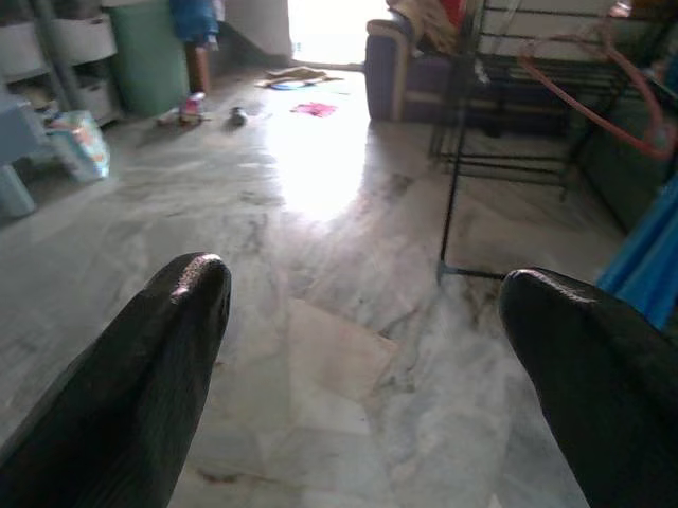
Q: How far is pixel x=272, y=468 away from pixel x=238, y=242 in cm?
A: 72 cm.
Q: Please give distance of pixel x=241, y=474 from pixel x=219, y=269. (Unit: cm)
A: 86 cm.
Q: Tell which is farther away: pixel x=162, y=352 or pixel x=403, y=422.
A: Pixel x=403, y=422.
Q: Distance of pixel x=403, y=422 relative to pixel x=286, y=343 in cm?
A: 33 cm.
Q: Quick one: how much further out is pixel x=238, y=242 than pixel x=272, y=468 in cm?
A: 53 cm.
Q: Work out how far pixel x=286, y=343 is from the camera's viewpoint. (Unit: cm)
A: 105 cm.
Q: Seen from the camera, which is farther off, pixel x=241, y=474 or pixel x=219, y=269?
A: Pixel x=241, y=474.
